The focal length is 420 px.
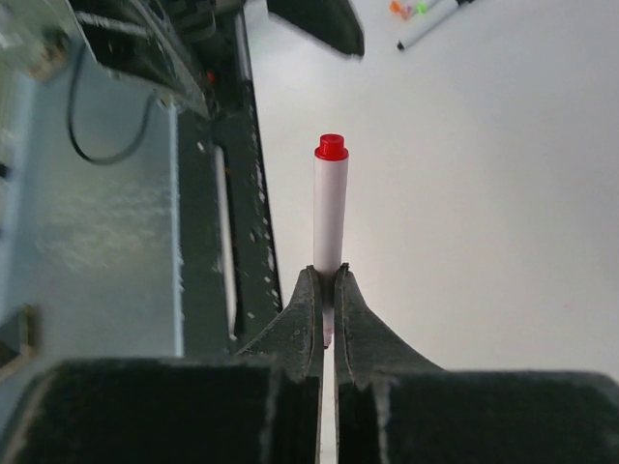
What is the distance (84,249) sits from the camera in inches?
22.82

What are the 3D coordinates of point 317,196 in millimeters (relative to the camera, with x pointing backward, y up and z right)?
(-125, 11, 3)

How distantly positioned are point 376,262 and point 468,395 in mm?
342

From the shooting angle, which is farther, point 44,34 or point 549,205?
point 44,34

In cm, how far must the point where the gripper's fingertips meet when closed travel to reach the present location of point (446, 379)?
11.6

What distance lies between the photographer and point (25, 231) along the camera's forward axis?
670 millimetres

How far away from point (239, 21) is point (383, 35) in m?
0.229

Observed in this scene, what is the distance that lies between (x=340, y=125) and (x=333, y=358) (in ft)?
1.253

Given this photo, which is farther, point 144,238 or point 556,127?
point 144,238

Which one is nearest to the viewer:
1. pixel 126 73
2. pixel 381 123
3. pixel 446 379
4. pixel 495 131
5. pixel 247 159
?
pixel 446 379

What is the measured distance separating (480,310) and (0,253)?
0.724 meters

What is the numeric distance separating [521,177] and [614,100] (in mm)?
92

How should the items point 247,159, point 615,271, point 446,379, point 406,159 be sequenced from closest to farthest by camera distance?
point 446,379, point 615,271, point 406,159, point 247,159

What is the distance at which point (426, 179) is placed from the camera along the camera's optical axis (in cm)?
37.3

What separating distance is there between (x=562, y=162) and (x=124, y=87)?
624 millimetres

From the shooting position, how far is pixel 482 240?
0.332 metres

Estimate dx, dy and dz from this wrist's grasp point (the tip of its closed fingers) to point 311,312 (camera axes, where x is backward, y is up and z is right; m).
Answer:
(0.045, -0.003, -0.007)

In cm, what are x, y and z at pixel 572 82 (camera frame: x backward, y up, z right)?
(-33.5, 12.6, 22.1)

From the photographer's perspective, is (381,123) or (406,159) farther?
(381,123)

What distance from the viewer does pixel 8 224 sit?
0.704 meters

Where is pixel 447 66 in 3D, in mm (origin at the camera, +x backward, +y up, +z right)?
(-398, 162, 135)

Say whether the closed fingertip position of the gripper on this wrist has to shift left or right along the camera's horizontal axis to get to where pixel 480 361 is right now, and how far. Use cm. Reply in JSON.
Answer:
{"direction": "right", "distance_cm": 12.1}

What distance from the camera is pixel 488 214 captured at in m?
0.336

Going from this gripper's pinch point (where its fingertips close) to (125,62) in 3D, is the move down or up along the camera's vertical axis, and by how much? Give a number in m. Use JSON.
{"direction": "up", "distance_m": 0.090}

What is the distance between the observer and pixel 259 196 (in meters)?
0.460

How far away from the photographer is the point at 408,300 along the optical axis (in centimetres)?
34.6

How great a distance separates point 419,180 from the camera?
0.376 m
